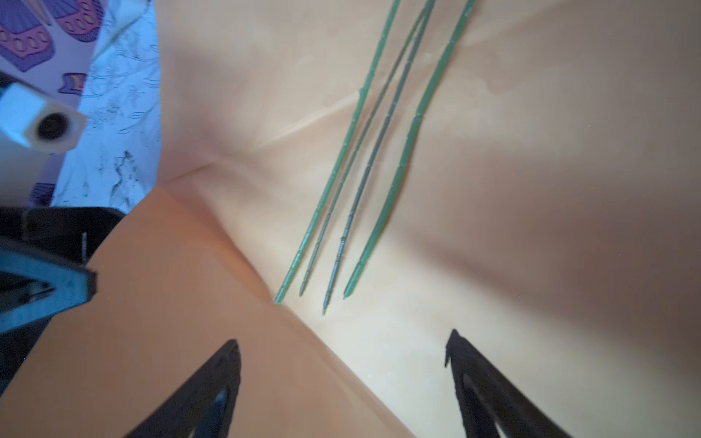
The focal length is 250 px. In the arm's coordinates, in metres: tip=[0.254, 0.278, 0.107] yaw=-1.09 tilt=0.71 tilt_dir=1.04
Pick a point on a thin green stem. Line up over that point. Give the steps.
Thin green stem: at (390, 201)
Spot straight below the gripper: (395, 300)
Offset right in the picture ≈ -0.001 m
Offset up in the picture ≈ 0.069 m
Picture right, in the arm's axes = (cos(yaw), sin(yaw)) = (cos(-1.09), sin(-1.09)) = (0.462, -0.887)
Picture up, in the arm's axes = (-sin(yaw), cos(yaw)) = (0.887, 0.462)
Move = offset right * picture right + offset up * picture up = -0.001 * (0.462, -0.887) + 0.069 * (0.887, 0.462) = (0.061, 0.033) m
Target = tip + move = (0.254, 0.278) + (0.061, 0.033) = (0.315, 0.311) m
Distance to move = sqrt(0.061^2 + 0.033^2) = 0.069 m
Already lined up (within 0.02 m)? 0.069 >= 0.02, so no
